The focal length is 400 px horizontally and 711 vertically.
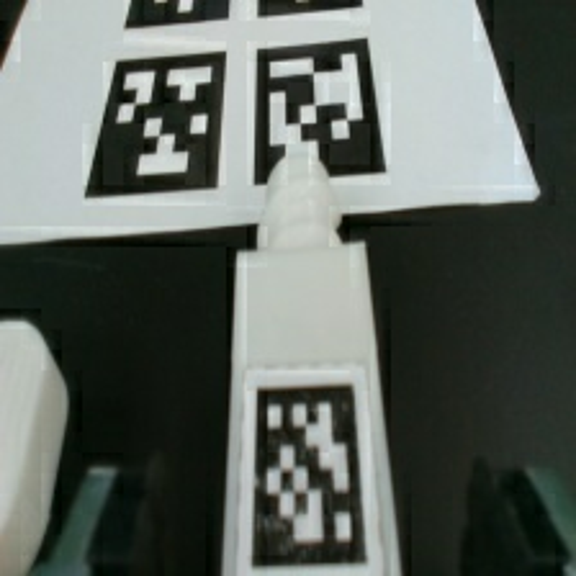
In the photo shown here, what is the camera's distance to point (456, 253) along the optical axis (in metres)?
0.13

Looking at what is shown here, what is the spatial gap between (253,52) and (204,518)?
0.11 meters

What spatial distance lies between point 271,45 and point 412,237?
0.08 metres

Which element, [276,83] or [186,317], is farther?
[276,83]

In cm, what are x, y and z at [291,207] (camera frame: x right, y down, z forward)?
(0.0, -1.1, 10.5)

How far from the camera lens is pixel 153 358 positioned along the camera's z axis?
119 mm

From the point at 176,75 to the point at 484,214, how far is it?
12.2cm

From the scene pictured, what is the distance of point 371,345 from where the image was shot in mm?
82

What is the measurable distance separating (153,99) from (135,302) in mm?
59

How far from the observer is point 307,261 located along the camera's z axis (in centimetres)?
9.0

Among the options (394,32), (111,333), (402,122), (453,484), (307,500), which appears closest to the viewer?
(307,500)

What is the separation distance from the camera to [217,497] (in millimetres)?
103

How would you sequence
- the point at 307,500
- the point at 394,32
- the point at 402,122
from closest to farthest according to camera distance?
the point at 307,500
the point at 402,122
the point at 394,32

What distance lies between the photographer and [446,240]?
5.15 inches

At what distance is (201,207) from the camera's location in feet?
0.46

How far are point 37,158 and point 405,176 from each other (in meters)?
0.14

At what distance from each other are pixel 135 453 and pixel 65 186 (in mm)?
72

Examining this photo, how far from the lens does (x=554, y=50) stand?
0.17 metres

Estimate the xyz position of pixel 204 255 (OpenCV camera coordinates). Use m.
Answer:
(-0.029, -0.005, 0.133)

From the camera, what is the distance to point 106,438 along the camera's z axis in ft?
0.36

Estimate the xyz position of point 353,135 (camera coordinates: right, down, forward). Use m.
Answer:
(0.023, -0.031, 0.151)

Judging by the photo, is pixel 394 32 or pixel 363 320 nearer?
pixel 363 320

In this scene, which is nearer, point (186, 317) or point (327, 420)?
point (327, 420)
